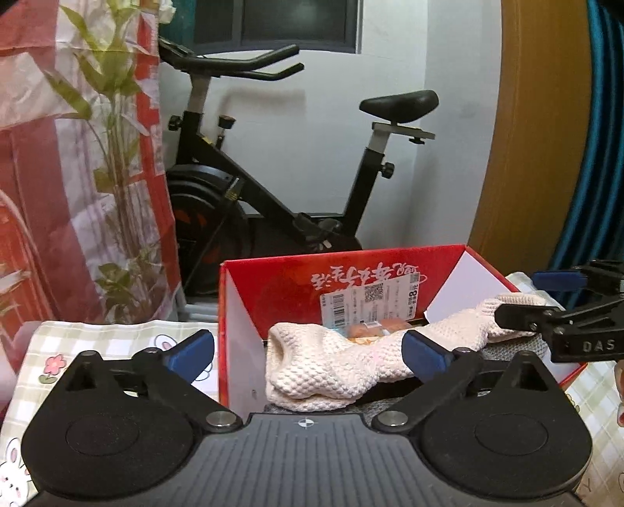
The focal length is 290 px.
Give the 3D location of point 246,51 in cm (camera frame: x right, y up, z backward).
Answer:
(-24.4, 86.2, -93.9)

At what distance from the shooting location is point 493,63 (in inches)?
20.72

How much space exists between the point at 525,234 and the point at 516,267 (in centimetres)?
10.4

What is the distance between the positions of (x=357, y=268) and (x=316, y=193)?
931 millimetres

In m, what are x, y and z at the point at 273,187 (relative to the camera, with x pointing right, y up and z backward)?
(-0.137, 0.318, -1.191)

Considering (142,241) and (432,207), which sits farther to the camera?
(432,207)

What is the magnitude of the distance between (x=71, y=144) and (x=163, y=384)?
22.10 inches

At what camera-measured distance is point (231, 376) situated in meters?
0.186

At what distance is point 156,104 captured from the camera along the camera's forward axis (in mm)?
643

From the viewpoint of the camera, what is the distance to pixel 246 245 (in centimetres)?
102.4

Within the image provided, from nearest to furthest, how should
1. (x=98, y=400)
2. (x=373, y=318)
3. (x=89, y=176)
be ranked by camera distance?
(x=98, y=400) → (x=373, y=318) → (x=89, y=176)

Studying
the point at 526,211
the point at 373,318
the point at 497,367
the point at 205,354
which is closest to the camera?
the point at 497,367

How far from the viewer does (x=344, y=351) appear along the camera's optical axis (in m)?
0.184

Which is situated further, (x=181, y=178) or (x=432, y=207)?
(x=432, y=207)

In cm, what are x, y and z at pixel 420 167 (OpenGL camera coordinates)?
(47.0, 39.7, -109.6)

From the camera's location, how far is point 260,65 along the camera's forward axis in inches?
21.52

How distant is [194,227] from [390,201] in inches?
32.55

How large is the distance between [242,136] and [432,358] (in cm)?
116.6

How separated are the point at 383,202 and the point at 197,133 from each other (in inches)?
32.34

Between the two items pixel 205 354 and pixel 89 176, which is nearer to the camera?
pixel 205 354

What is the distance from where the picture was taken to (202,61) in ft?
1.747

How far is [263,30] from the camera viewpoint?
95.5 cm

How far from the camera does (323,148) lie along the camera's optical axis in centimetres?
111.5
